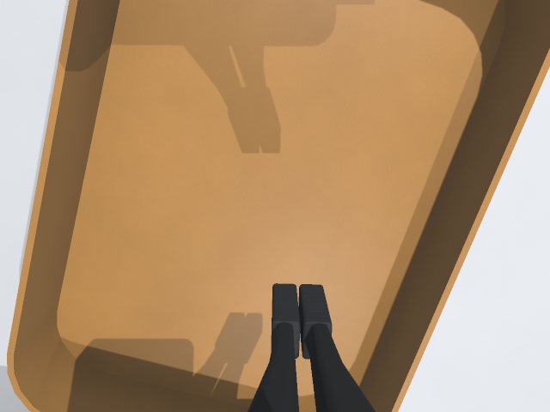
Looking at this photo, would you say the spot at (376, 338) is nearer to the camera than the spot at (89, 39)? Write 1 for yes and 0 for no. 0
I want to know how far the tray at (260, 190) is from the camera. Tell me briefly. Around 9.7 inches.
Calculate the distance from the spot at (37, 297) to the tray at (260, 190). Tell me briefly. 5.3 inches or so.
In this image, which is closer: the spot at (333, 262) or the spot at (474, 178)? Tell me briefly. Looks like the spot at (474, 178).
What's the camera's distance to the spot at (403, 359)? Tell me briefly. Its depth is about 9.3 inches.
